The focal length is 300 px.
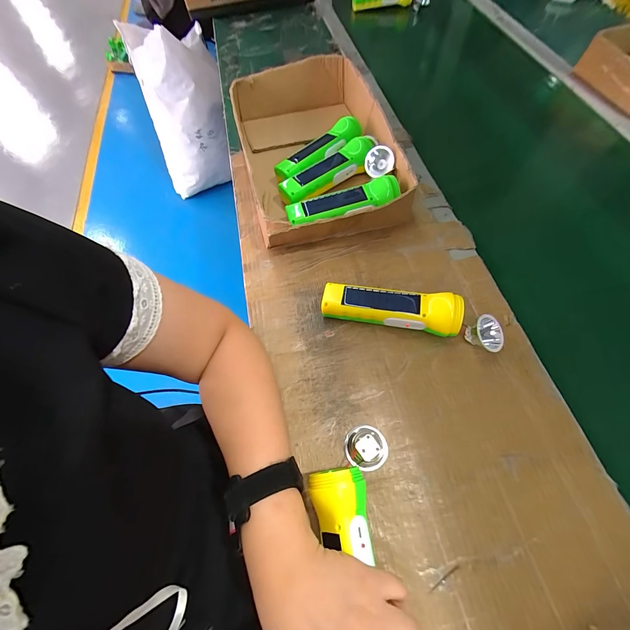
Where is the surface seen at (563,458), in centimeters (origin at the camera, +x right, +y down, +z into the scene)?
(25.9, 14.9, 31.0)

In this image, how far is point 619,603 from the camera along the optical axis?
255mm

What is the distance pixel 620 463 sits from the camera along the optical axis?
0.981 metres

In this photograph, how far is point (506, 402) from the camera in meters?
0.338

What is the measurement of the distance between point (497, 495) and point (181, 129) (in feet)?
5.088

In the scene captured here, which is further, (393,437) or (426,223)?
(426,223)

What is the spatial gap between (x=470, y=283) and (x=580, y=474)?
0.241 meters

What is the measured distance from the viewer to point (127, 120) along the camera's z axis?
2.126 metres

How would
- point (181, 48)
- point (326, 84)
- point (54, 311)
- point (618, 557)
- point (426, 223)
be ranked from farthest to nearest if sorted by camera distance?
point (181, 48) > point (326, 84) > point (426, 223) > point (618, 557) > point (54, 311)

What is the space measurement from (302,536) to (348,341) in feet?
0.680

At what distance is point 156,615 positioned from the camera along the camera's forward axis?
0.171 m

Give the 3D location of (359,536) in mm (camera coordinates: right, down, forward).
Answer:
(38, 186, 249)

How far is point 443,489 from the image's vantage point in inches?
11.80

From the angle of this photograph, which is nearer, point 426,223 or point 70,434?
point 70,434

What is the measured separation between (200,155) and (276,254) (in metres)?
1.204

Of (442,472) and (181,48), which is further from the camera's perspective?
(181,48)

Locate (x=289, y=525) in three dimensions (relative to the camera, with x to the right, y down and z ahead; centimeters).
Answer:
(-2.0, 15.9, 22.5)

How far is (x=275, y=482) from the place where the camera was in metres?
0.246

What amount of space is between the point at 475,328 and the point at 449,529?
0.697ft

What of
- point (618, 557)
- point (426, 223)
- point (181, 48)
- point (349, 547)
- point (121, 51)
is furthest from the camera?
point (121, 51)

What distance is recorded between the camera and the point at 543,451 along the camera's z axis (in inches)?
12.33

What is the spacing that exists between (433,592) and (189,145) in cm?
157.4

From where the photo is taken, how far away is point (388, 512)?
291mm
